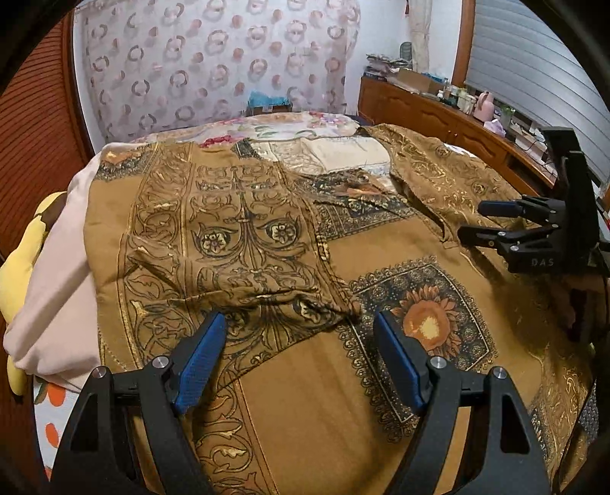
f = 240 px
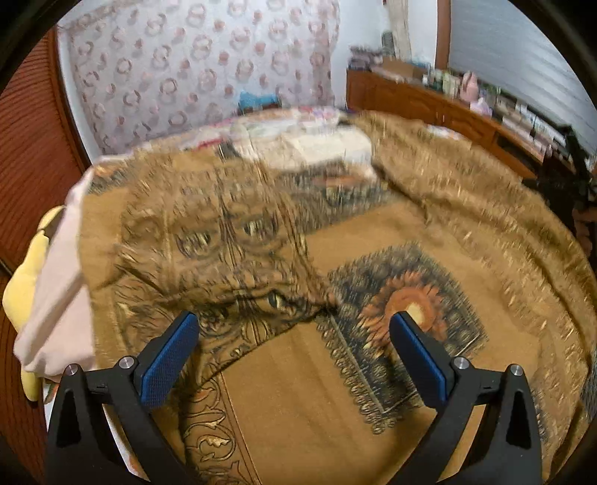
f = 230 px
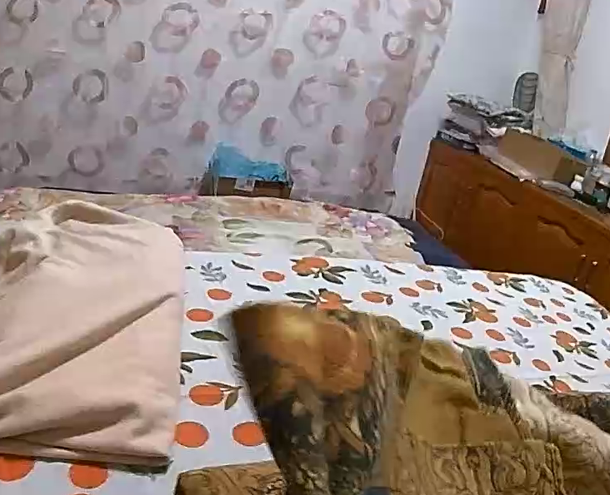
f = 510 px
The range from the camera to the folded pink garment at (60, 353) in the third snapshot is 263mm.
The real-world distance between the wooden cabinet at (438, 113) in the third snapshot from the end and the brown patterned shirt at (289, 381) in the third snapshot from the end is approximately 1691mm.
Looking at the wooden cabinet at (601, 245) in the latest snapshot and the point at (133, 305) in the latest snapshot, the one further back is the wooden cabinet at (601, 245) in the latest snapshot.
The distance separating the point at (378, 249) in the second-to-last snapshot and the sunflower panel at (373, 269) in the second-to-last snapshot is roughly 18mm.
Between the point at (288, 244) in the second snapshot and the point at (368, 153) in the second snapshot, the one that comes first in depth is the point at (288, 244) in the second snapshot.
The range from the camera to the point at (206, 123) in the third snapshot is 2102mm.
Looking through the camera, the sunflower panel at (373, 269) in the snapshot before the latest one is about 144mm away.
